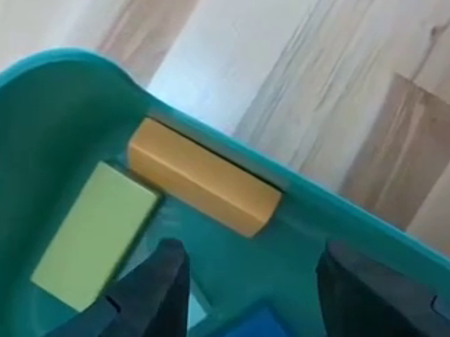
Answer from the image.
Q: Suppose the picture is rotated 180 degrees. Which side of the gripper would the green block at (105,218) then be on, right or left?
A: right
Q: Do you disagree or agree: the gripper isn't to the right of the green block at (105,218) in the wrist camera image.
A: disagree
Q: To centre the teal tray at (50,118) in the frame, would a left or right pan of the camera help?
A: left
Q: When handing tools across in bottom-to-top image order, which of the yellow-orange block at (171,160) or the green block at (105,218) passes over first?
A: the green block
